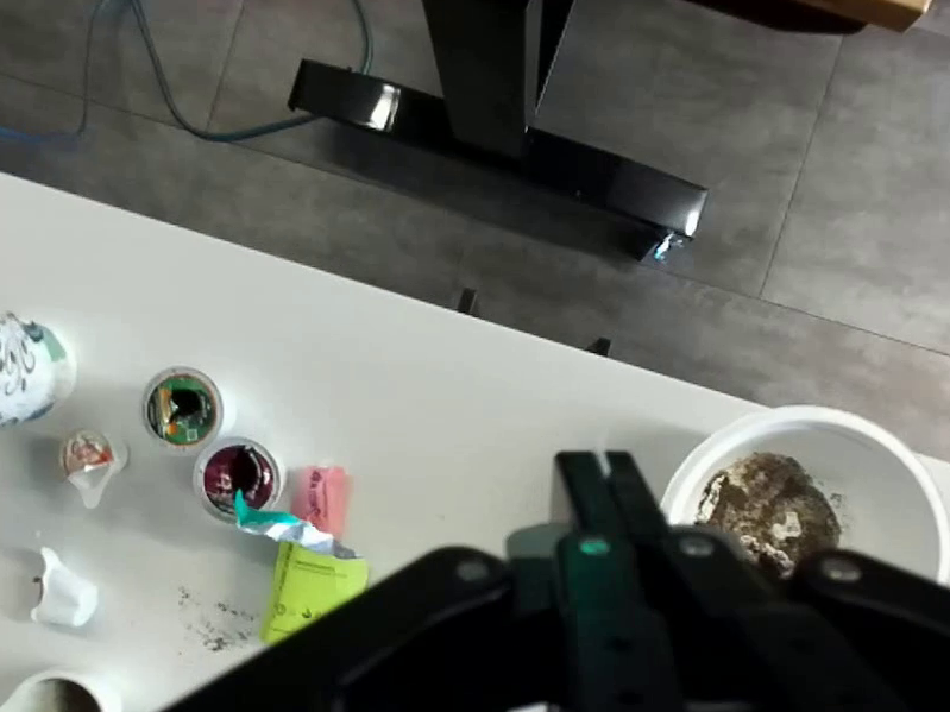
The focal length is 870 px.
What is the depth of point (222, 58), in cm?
141.0
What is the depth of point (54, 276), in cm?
54.6
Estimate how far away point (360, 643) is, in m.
0.103
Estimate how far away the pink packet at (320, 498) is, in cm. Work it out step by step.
Physical size ≈ 3.6 cm
Edges: (316, 526), (326, 468)
Size in the image = √((326 − 316)² + (526 − 468)²) = 59 px
Distance = focal length × physical size ÷ size in the image = 870 × 3.6 ÷ 59 = 53.1 cm
